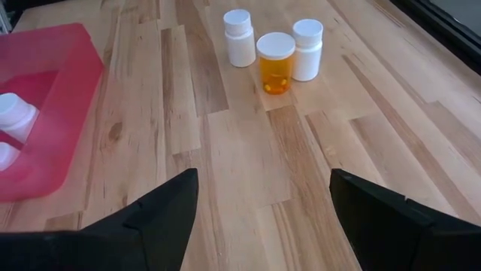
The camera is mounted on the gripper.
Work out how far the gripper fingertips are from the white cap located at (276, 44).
21.6 centimeters
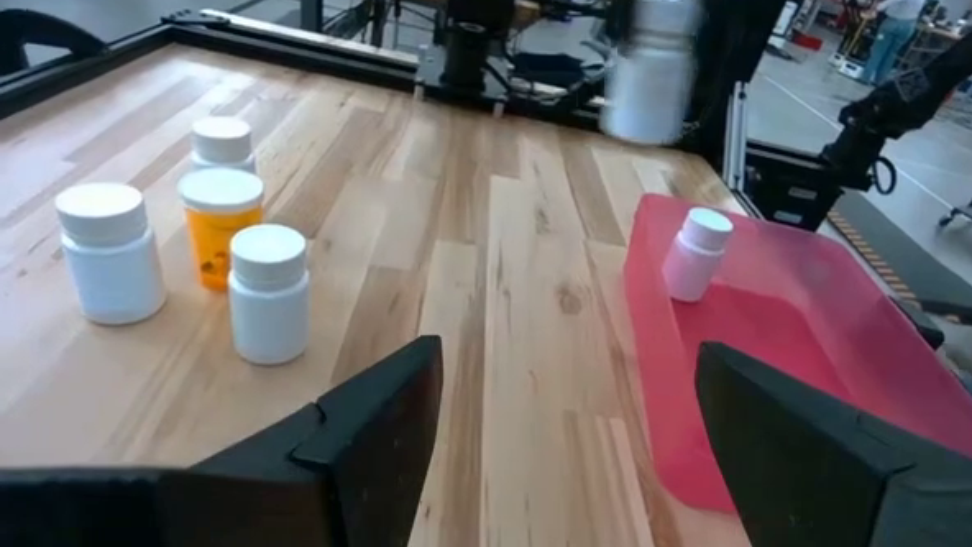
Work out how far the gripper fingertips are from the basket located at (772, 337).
38.2 centimeters
